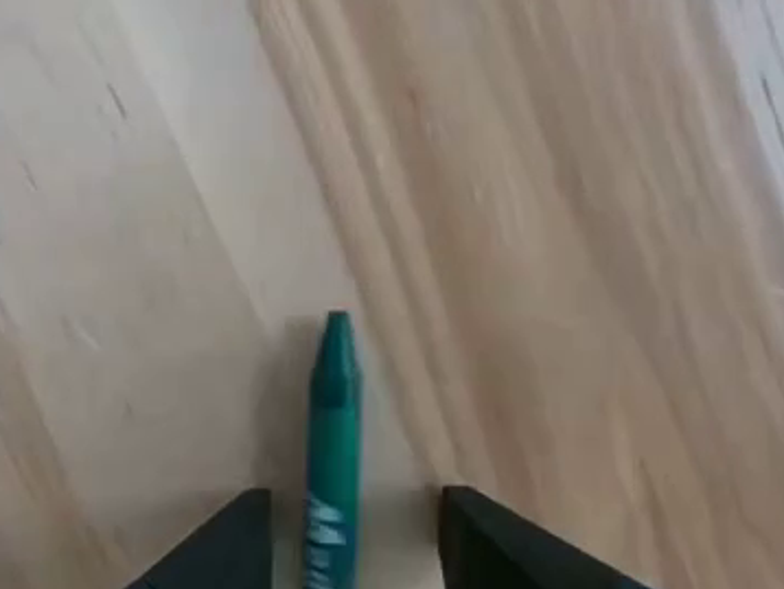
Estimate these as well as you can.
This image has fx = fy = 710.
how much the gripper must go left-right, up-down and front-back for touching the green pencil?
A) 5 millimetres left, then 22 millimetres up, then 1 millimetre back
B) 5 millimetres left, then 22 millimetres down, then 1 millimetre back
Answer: A
